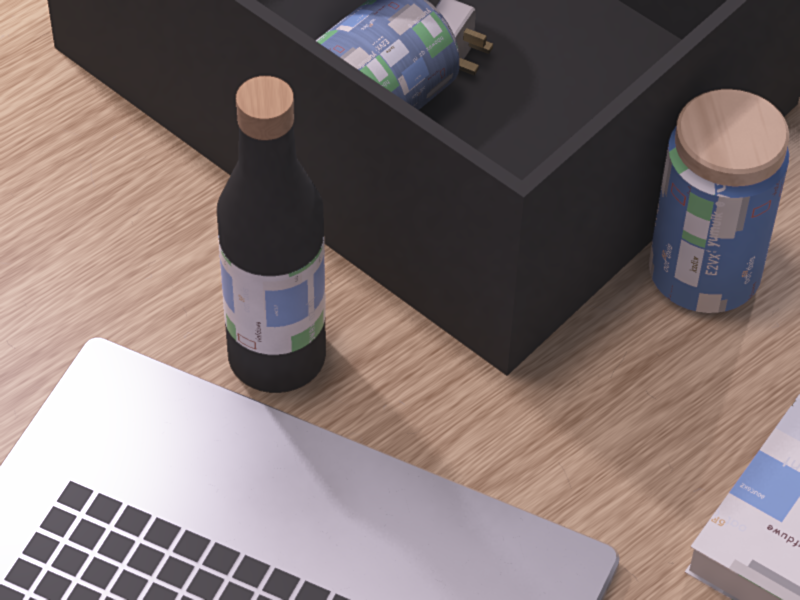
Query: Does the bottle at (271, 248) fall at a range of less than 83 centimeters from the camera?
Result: No.
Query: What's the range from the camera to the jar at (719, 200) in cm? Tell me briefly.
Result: 131 centimeters, roughly.
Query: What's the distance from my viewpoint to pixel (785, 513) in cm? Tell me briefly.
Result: Roughly 128 centimeters.
